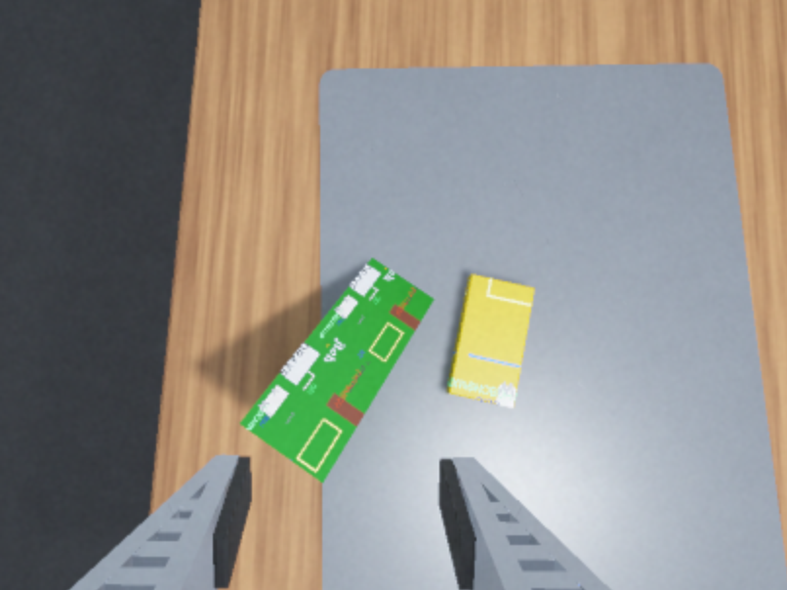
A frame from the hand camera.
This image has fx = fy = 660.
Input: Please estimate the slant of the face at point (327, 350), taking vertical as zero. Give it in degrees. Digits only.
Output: 50
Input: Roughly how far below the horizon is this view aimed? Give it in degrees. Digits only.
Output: 82
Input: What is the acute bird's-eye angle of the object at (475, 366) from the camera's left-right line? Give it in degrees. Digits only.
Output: 78
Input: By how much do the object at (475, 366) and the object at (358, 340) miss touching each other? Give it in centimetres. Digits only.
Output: 1.6
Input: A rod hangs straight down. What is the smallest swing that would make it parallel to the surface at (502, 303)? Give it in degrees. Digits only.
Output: 90
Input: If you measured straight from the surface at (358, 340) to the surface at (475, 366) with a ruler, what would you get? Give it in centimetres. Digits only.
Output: 6.8
